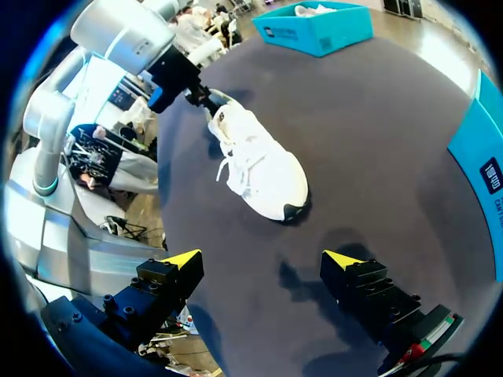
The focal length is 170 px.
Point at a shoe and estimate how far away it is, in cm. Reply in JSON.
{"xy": [266, 174], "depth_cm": 21.9}
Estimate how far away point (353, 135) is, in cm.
24.7
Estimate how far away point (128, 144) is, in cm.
225.6
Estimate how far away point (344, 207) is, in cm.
22.4
